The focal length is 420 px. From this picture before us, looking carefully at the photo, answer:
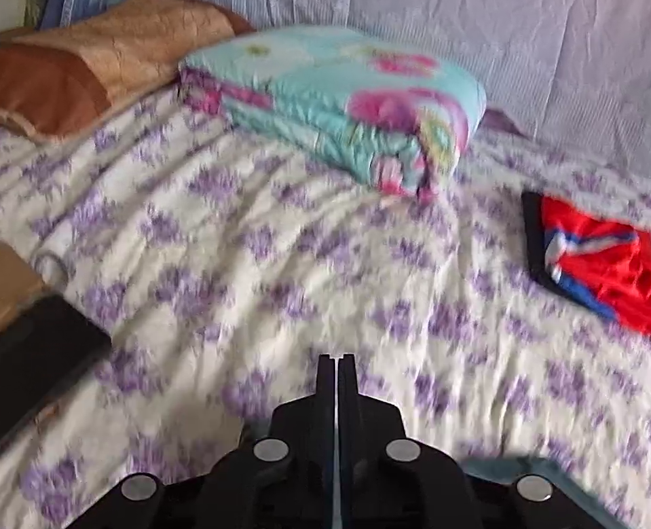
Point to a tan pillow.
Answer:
[94, 72]

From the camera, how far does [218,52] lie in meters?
0.60

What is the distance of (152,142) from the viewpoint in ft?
1.60

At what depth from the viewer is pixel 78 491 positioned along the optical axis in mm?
196

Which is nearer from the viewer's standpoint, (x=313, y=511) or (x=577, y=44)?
(x=313, y=511)

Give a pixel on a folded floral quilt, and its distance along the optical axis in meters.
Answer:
[338, 99], 0.536 meters

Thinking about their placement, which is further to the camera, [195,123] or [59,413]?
[195,123]

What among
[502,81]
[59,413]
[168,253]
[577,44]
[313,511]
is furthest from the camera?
[502,81]

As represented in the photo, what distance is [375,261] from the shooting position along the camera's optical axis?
1.442 feet

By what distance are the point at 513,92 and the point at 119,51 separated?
2.540 feet

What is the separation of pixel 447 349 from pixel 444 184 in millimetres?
250

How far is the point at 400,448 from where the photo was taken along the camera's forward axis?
7.7cm

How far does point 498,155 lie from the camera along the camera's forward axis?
77.3 cm

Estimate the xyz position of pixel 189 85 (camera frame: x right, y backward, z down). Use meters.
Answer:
(-0.222, -0.609, -0.289)

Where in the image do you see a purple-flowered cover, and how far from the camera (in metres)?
[270,228], 0.437 metres

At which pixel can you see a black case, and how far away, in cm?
[12,384], 22.7 cm

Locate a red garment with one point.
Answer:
(609, 269)

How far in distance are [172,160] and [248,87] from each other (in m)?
0.17

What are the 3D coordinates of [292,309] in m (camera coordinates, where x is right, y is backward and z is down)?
(-0.030, -0.369, 0.040)

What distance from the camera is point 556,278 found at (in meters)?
0.49

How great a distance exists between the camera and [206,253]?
395 millimetres

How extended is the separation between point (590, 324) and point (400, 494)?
0.53 metres
